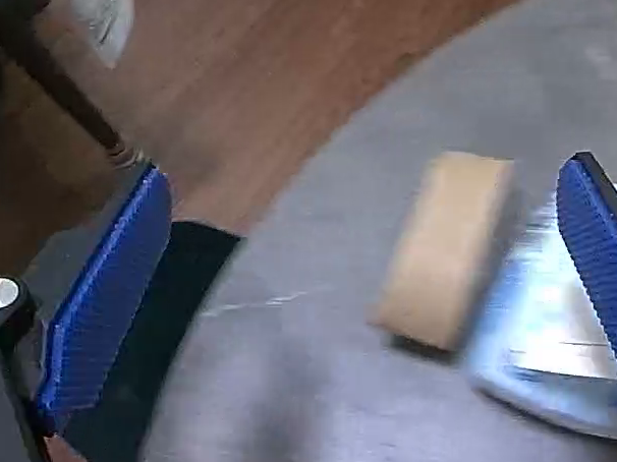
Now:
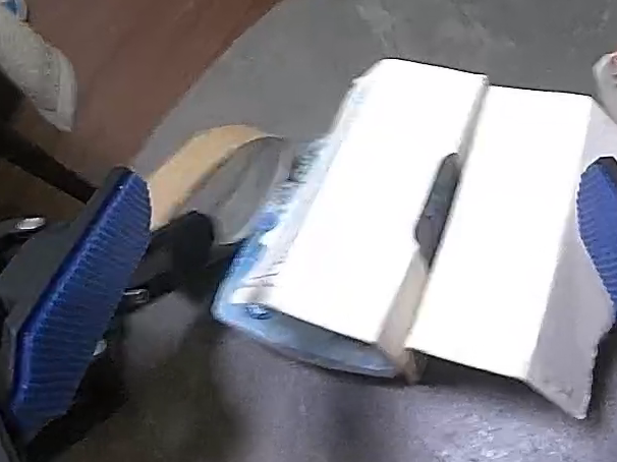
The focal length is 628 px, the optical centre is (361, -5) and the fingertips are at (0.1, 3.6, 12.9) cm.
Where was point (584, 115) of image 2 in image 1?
out of view
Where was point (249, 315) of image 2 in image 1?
[522, 376]
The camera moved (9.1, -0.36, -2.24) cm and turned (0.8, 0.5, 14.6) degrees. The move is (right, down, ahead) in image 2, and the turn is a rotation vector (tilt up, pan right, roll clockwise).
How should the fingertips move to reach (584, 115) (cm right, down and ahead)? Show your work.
Match in image 1: out of view, so can't triangulate
Depth ~ 14.4 cm
Right of the camera ~ 5.4 cm
Down from the camera ~ 2.9 cm
From the fingertips = (right, down, depth) - fingertips = (5.4, 2.9, 14.4) - (0.1, 3.6, 12.9) = (5.3, -0.7, 1.5) cm
Between the fingers? no
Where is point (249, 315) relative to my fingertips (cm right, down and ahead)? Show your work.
Match in image 1: (522, 376)
Lens distortion: too large to triangulate
Depth ~ 15.3 cm
Right of the camera ~ -3.0 cm
Down from the camera ~ 8.7 cm
From the fingertips = (right, down, depth) - fingertips = (-3.0, 8.7, 15.3) - (0.1, 3.6, 12.9) = (-3.1, 5.1, 2.4) cm
Between the fingers? no
